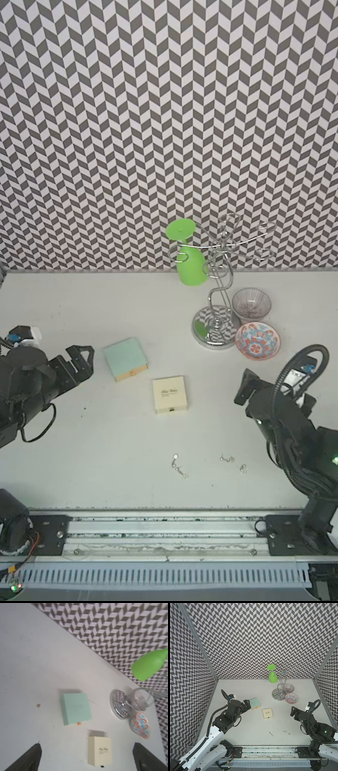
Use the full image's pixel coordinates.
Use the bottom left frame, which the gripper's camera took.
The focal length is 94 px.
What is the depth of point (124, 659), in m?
0.610
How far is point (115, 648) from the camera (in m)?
0.559
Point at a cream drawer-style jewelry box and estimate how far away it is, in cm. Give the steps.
Location: (99, 751)
Opposite edges: (87, 751), (111, 752)
Size in the image = sqrt((111 - 87)^2 + (752 - 751)^2) = 24 px
True size: about 9.0 cm
Depth = focal length * true size / size in the image = 94 * 9.0 / 24 = 35.2 cm
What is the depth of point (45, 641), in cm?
42.6
